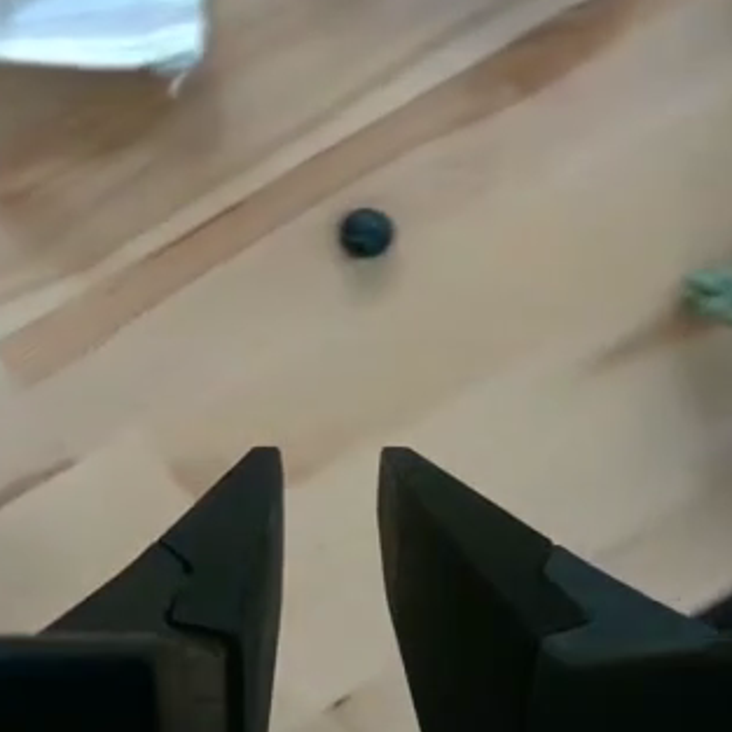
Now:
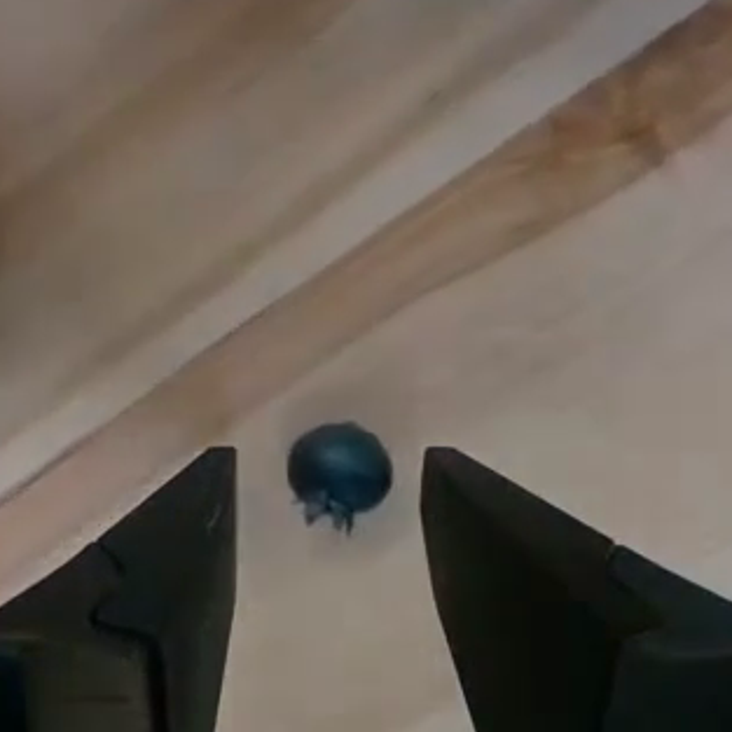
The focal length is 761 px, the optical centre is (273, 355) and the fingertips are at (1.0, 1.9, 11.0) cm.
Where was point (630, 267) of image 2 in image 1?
[515, 146]
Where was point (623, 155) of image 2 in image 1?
[512, 87]
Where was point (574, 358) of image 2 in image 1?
[486, 193]
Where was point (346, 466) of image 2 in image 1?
[373, 227]
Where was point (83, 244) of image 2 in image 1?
[260, 91]
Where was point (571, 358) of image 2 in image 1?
[485, 193]
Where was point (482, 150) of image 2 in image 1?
[446, 75]
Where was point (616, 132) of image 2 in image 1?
[508, 75]
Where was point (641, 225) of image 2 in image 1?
[521, 124]
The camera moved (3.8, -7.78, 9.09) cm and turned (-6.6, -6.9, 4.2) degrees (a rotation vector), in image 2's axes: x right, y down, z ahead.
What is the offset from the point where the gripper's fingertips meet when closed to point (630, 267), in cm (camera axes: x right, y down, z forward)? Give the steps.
In image 1: (515, 146)
Lens distortion: small
Without the rotation = (515, 146) rotated by (6.6, 6.9, -4.2) degrees = (612, 13)
Disparity in y = 13 - 267 = -254 px
Pixels from centre = 13 - 355 = -342 px
Depth = (focal length · move down - pixels from centre · move ahead) / disparity = (761 · (-7.78) - (-342) · 9.09) / (-254) = (-5920.58 - (-3108.78)) / (-254) = -2811.8 / (-254) = 11.1 cm
Right of the camera = (x - centre x) · depth / focal length = (630 - 273) · 11.1 / 761 = 5.2 cm
Down from the camera = (y - centre y) · depth / focal length = (267 - 355) · 11.1 / 761 = -1.3 cm
Offset = (right, down, depth) - fingertips = (5.2, -1.3, 11.1) - (1.0, 1.9, 11.0) = (4.2, -3.2, 0.1) cm
Is that point where the fingertips would close? no
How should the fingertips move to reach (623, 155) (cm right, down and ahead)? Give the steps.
In image 1: (512, 87)
Lens distortion: small
Without the rotation = (512, 87) rotated by (6.6, 6.9, -4.2) degrees = (607, -54)
Disparity in y = -54 - 155 = -209 px
Pixels from centre = -54 - 355 = -409 px
Depth = (focal length · move down - pixels from centre · move ahead) / disparity = (761 · (-7.78) - (-409) · 9.09) / (-209) = (-5920.58 - (-3717.81)) / (-209) = -2202.77 / (-209) = 10.5 cm
Right of the camera = (x - centre x) · depth / focal length = (623 - 273) · 10.5 / 761 = 4.8 cm
Down from the camera = (y - centre y) · depth / focal length = (155 - 355) · 10.5 / 761 = -2.8 cm
Offset = (right, down, depth) - fingertips = (4.8, -2.8, 10.5) - (1.0, 1.9, 11.0) = (3.8, -4.7, -0.5) cm
Is that point where the fingertips would close? no
